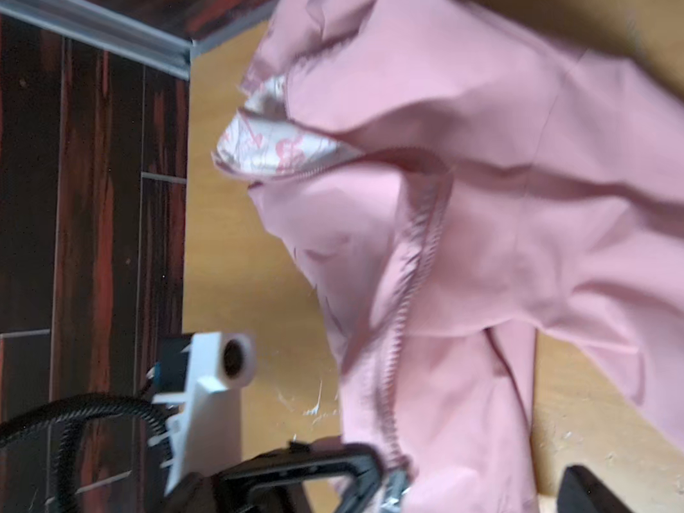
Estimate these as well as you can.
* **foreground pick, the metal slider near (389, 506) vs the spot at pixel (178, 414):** The metal slider near (389, 506).
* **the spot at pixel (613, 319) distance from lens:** 26.3cm.
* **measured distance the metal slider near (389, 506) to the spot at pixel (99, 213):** 65.8cm.
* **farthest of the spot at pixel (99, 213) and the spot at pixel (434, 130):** The spot at pixel (99, 213).
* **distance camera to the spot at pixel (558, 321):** 28.0cm.
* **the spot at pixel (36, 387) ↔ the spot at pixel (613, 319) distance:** 73.0cm.
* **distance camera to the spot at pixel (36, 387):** 65.4cm.
